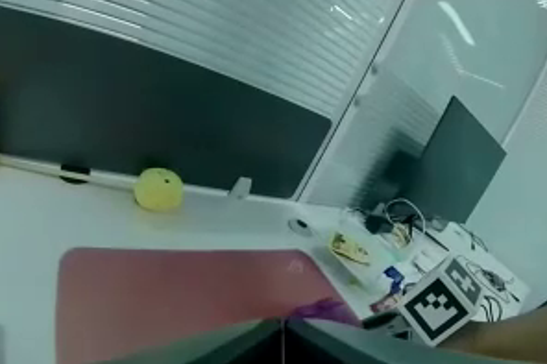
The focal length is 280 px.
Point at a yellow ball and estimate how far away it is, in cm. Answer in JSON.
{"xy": [159, 187], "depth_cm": 44.3}
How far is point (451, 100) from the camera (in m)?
0.669
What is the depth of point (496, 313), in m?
0.720
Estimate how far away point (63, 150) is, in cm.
40.7
